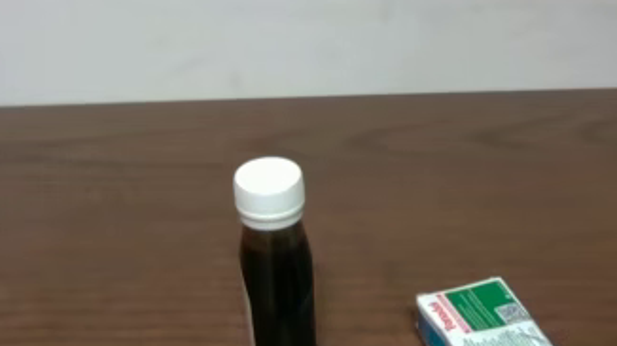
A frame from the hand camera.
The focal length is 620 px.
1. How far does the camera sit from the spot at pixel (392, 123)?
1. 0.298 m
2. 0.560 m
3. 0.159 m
2.
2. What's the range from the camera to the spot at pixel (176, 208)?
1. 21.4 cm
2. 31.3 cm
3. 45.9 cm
3.
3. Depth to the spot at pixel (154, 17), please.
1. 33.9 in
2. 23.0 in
2.
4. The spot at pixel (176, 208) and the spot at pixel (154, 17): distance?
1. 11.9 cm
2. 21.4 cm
2.
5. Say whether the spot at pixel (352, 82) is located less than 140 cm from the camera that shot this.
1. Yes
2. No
1.
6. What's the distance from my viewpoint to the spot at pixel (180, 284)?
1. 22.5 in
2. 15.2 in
2.
